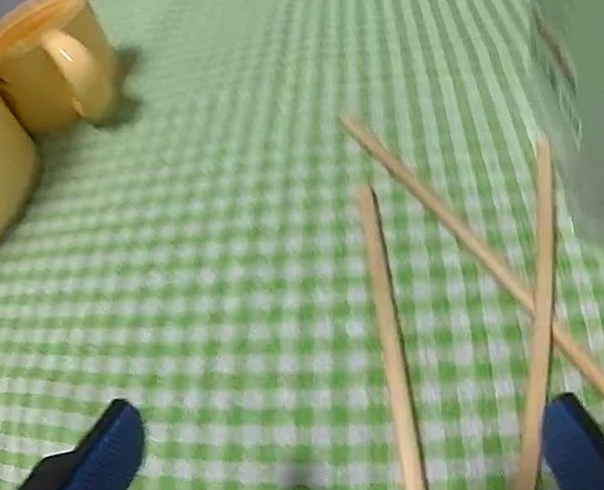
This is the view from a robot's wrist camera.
1. The surface at column 323, row 342 and the surface at column 119, row 174: which is further from the camera?
A) the surface at column 119, row 174 B) the surface at column 323, row 342
A) the surface at column 119, row 174
2. How much distance separates the camera from the surface at column 392, row 385?
A) 183mm B) 91mm
A) 183mm
3. In this photo, does the surface at column 56, row 430 lie less than 400mm from the point the shot was taken from?
A) Yes B) No
A) Yes
4. Estimate the distance from the camera to the surface at column 326, row 272.
A) 397mm B) 221mm
B) 221mm
5. what depth is the surface at column 80, row 88 at
A) 276mm B) 1274mm C) 593mm
A) 276mm
6. Check whether the distance from the camera to the surface at column 303, row 107 exceeds 590mm.
A) No B) Yes
A) No
